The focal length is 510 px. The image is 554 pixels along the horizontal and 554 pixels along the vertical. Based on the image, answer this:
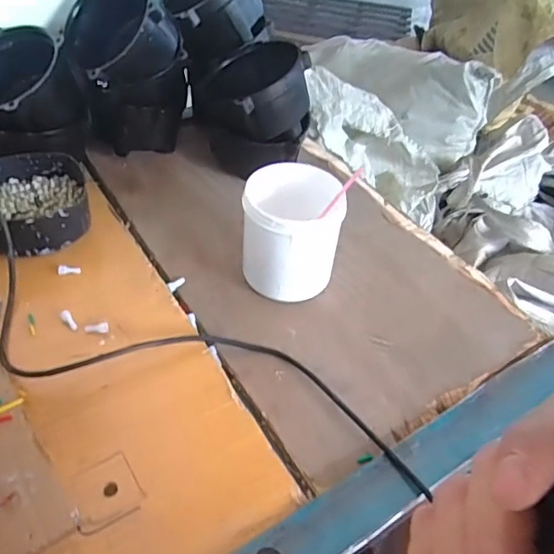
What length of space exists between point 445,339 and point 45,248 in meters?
0.42

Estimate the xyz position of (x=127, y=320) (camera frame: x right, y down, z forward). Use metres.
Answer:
(-0.140, 0.041, 0.474)

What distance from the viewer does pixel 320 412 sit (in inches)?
16.92

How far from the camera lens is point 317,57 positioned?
5.821 ft

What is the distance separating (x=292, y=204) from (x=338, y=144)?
37.4 cm

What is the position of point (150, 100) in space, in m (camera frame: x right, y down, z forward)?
(-0.151, -0.210, 0.605)

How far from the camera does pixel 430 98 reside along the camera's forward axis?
59.76 inches

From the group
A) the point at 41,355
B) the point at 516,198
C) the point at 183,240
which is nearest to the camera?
the point at 41,355

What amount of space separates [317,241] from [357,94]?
0.47 meters

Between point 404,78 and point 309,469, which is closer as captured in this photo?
point 309,469

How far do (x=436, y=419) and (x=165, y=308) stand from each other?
267 millimetres

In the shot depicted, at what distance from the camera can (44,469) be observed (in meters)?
0.37

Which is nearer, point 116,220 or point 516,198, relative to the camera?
point 116,220

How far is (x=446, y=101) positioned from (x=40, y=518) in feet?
4.89

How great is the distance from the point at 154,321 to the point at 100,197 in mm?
213

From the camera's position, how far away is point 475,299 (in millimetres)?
536

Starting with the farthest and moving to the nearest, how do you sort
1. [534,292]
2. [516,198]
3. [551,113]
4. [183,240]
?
[551,113], [516,198], [534,292], [183,240]

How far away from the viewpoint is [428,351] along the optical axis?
487mm

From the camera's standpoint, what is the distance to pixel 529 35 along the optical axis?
157.8 centimetres

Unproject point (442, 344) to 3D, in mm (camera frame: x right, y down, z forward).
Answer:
(162, 66, 497)

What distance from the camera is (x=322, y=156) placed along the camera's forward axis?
0.72m

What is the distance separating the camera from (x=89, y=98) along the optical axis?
2.108ft

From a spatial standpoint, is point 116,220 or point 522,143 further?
point 522,143
